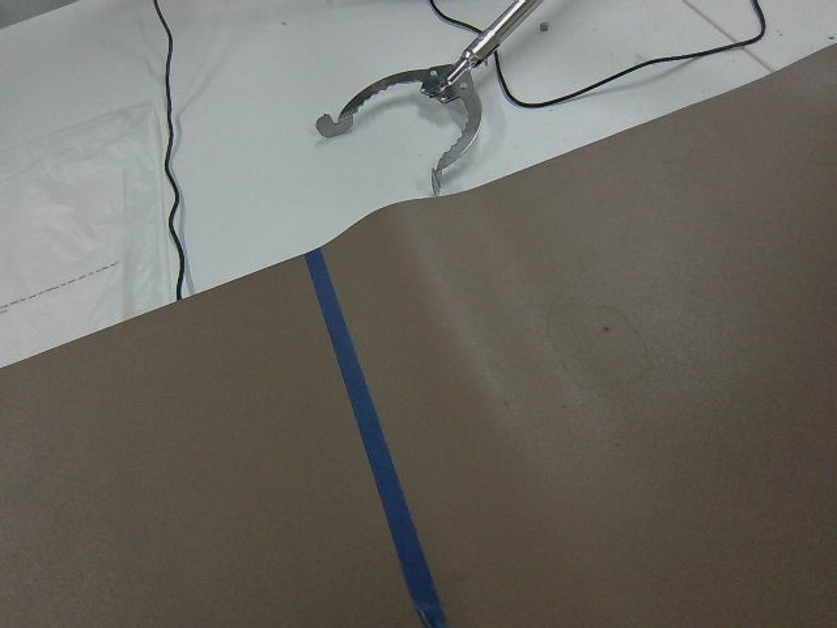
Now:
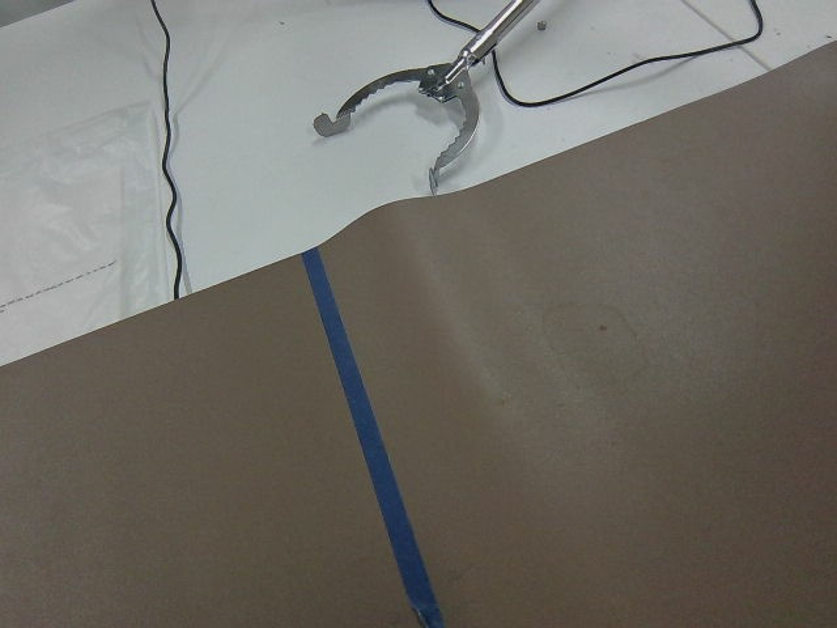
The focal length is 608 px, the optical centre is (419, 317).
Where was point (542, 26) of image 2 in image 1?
[544, 27]
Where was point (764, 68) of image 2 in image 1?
[767, 70]
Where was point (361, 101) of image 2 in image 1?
[363, 102]
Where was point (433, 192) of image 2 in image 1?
[436, 193]
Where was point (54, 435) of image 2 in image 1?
[57, 435]
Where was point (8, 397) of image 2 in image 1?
[11, 397]
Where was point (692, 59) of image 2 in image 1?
[694, 60]
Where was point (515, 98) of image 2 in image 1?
[518, 99]
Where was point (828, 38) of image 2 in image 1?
[830, 40]
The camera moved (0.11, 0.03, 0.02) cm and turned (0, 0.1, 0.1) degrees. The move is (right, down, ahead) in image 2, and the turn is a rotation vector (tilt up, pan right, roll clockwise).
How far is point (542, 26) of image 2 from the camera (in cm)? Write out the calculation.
In image 1: (544, 27)
Lens distortion: small
Corrected for the turn = (544, 27) rotated by (0, -0.1, -0.1) degrees = (542, 27)
Shift in y = 27 − 26 = 1 px, too small to triangulate
Depth by eye ≈ 60.2 cm
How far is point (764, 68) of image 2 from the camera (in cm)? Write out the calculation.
In image 1: (767, 70)
Lens distortion: small
Corrected for the turn = (767, 70) rotated by (0, -0.1, -0.1) degrees = (765, 70)
Shift in y = 70 − 68 = 2 px, too small to triangulate
Depth by eye ≈ 51.7 cm
